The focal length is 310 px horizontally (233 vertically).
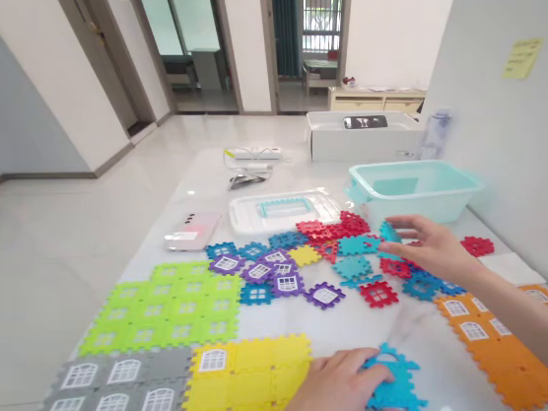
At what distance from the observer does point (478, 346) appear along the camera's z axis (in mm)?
336

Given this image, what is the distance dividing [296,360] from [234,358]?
79 millimetres

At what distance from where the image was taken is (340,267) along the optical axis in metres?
0.504

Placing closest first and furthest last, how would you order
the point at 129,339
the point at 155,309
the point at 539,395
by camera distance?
the point at 539,395 → the point at 129,339 → the point at 155,309

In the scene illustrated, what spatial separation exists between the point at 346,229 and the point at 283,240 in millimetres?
128

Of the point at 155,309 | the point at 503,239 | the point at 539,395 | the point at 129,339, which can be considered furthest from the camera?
the point at 503,239

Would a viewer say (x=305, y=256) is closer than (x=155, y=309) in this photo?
No

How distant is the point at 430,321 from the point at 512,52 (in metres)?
0.644

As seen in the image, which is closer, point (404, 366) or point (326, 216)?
point (404, 366)

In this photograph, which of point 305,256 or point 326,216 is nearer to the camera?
point 305,256

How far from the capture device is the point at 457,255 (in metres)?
0.321

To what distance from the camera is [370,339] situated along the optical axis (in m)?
0.369

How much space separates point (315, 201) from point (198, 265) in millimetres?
318

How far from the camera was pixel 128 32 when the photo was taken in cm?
321.1

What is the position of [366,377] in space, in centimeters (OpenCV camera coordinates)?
(9.5, 23.4, 27.8)

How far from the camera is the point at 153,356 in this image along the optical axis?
0.392m

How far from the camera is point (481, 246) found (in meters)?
0.524

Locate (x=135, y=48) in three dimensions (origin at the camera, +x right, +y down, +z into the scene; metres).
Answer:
(-1.224, -1.871, 3.331)

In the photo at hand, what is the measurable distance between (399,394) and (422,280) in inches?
8.66

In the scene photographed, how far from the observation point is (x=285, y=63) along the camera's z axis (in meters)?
6.795

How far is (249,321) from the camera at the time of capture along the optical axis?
42.6 centimetres

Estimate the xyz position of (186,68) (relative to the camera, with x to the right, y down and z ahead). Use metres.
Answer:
(-1.380, -2.976, 5.861)

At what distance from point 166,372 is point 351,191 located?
1.632 feet
